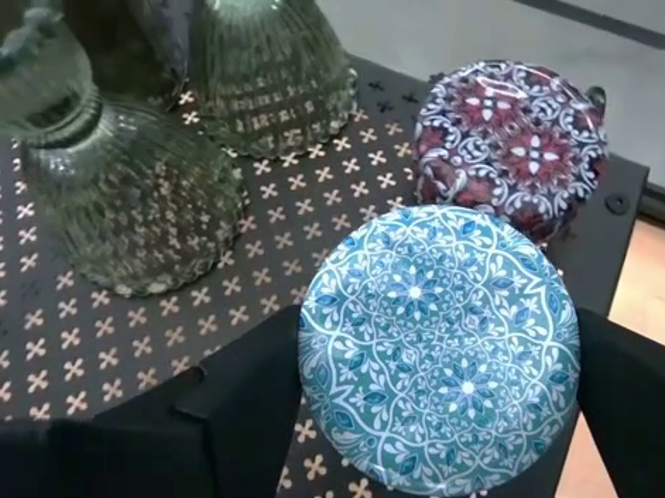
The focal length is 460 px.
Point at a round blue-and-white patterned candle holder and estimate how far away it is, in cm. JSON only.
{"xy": [441, 346], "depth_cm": 9.8}
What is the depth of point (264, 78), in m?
0.166
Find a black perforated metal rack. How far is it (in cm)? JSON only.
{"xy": [33, 354], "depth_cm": 15.7}
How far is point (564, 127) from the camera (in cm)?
14.6
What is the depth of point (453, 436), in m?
0.092
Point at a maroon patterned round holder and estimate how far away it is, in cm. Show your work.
Location: (513, 130)
Edge pixels: (420, 113), (601, 175)
Apparent size = √((601 - 420)² + (175 - 113)²) = 191 px
Physical size ≈ 6.0 cm
Distance from the camera = focal length · physical size / apparent size = 460 · 6.0 / 191 = 14.5 cm
